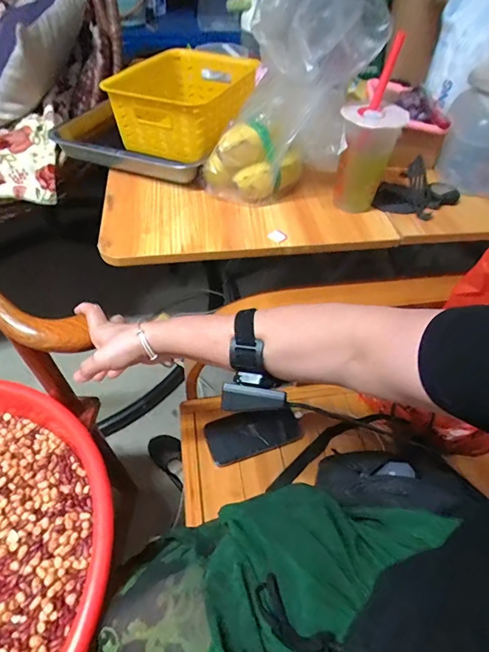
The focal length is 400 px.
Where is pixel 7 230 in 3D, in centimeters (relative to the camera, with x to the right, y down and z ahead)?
(-96.3, -38.7, 160.7)

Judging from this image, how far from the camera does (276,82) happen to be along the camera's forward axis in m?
0.450

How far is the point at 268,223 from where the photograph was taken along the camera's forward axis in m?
0.589

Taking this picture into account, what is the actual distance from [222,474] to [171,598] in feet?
0.800

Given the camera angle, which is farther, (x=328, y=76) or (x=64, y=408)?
(x=64, y=408)

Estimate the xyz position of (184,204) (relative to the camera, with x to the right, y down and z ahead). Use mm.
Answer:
(-94, -190, 617)

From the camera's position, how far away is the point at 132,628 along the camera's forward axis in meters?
0.404

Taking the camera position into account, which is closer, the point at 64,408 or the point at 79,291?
the point at 64,408

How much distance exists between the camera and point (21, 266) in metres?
1.698

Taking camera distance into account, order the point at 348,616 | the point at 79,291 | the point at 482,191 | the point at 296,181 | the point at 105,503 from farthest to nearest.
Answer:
the point at 79,291 > the point at 482,191 > the point at 296,181 > the point at 105,503 > the point at 348,616

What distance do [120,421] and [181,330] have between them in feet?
2.372

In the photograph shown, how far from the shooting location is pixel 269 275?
4.326 ft

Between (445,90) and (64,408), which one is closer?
(64,408)

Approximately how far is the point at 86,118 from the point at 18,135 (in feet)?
0.526

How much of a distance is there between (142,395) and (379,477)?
2.256 feet

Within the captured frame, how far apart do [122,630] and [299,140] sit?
0.654 meters

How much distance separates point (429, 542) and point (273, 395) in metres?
0.231

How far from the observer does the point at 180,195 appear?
24.91 inches

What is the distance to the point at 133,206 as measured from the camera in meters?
0.604

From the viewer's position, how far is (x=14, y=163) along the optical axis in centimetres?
74.2

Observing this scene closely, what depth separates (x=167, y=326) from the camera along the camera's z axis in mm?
438

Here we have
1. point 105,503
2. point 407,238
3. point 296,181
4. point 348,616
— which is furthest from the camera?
point 296,181

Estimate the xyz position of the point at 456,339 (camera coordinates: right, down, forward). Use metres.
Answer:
(0.155, 0.010, 0.288)
